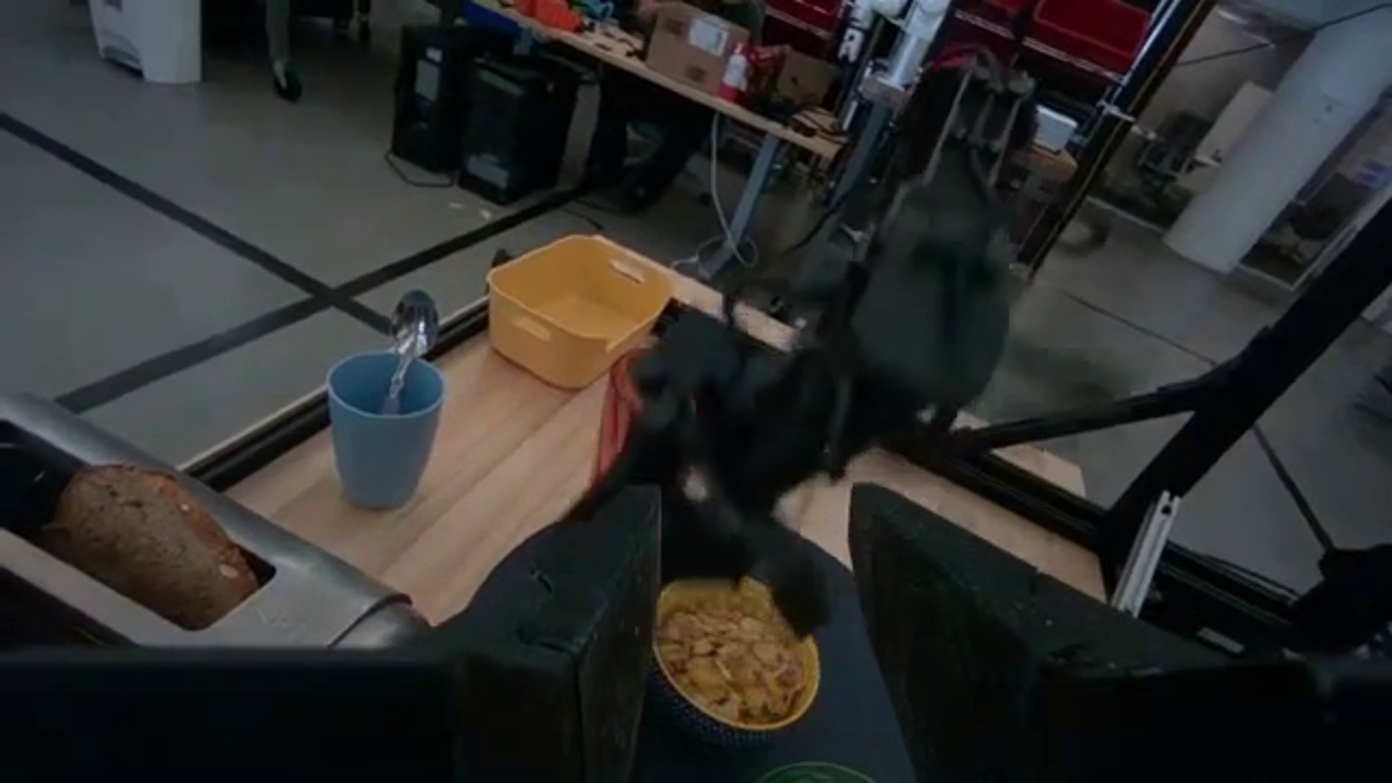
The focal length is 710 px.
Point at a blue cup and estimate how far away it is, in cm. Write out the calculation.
Pixel: (383, 444)
Edges: (386, 353), (386, 507)
Size in pixels = 507 - 353 = 154 px
True size ≈ 11.6 cm
Distance from the camera = focal length · true size / size in pixels = 710 · 11.6 / 154 = 53.5 cm
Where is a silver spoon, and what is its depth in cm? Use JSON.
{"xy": [414, 316], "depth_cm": 50.9}
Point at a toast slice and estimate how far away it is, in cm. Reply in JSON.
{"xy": [133, 531], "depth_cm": 26.3}
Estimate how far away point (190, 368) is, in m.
1.76
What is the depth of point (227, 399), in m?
1.72
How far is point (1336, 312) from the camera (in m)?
0.63
